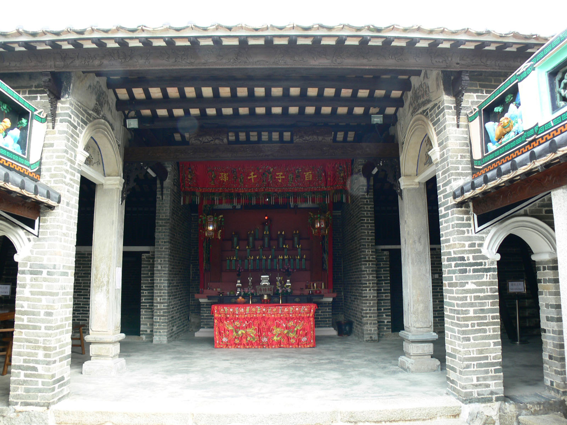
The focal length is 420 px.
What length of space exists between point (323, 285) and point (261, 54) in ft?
24.7

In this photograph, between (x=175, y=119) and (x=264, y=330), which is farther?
(x=264, y=330)

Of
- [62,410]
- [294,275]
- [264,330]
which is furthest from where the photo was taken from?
[294,275]

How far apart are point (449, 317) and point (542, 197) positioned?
5.69 ft

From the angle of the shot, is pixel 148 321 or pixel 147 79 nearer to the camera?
pixel 147 79

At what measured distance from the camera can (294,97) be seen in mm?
6734

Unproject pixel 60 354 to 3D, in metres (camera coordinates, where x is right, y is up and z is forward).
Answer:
(-2.63, -1.68, 4.97)

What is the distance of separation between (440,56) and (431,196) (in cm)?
594

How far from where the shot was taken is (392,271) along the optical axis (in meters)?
10.7

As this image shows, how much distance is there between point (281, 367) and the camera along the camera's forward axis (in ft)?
22.5

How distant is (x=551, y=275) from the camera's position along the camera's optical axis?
5043 mm

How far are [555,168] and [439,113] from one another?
2184 millimetres

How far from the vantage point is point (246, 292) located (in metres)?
9.72

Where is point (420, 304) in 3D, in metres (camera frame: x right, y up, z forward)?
(2.19, -1.47, 6.74)

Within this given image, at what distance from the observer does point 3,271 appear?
9422 millimetres

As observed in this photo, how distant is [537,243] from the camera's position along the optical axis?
5.11 meters

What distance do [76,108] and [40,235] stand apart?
1698 mm

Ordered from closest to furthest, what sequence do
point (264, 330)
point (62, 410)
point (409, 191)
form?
point (62, 410) < point (409, 191) < point (264, 330)

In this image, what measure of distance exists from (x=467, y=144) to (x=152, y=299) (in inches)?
306

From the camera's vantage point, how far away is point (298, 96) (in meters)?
6.73

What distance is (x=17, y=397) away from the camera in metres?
4.77

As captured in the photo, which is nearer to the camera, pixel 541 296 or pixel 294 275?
pixel 541 296

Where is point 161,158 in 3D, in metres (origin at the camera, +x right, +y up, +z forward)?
(-2.17, 0.95, 7.49)
